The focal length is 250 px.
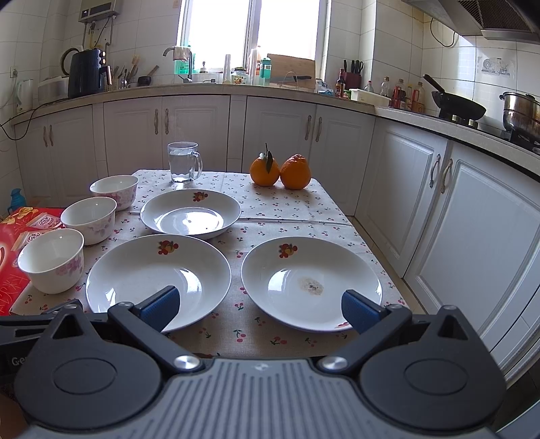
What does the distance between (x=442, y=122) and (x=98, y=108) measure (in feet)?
5.519

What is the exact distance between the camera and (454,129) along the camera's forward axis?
0.642 m

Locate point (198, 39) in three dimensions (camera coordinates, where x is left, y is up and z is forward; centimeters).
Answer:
(46.2, 141.8, 140.3)

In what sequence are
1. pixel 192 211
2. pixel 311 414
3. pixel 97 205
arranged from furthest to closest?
pixel 192 211 → pixel 97 205 → pixel 311 414

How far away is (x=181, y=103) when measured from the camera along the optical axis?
45.43 inches

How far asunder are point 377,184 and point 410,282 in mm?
585

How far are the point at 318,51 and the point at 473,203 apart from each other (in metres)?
1.553

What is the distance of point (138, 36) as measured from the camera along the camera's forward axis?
4.061 feet

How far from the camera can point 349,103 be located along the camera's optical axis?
3.883 feet

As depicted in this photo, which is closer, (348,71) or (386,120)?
(386,120)

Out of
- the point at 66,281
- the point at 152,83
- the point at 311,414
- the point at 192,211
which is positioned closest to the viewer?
the point at 311,414

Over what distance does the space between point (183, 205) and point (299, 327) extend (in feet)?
1.176

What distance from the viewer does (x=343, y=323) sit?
265 millimetres

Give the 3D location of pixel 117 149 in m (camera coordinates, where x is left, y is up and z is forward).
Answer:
(0.838, 0.479, 1.229)

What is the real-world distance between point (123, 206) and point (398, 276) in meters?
1.170

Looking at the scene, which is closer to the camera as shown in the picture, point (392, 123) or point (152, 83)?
point (392, 123)

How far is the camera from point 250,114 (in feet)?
4.017

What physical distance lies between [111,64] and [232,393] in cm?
209.0

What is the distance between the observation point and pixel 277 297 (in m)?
0.303

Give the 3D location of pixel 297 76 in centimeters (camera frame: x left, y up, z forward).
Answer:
(-24.3, 105.9, 147.1)

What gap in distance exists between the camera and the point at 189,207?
0.494 m

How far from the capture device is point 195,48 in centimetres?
143.2
